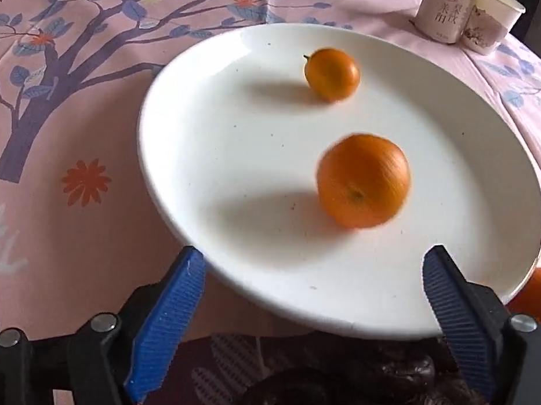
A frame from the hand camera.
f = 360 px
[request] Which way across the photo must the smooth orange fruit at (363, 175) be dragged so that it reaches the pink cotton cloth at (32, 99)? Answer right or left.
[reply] left
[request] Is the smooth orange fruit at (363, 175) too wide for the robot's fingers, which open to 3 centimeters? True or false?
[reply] true
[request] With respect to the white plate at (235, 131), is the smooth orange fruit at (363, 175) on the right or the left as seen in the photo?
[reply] right
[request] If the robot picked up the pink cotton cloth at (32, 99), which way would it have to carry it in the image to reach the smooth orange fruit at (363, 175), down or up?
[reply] down
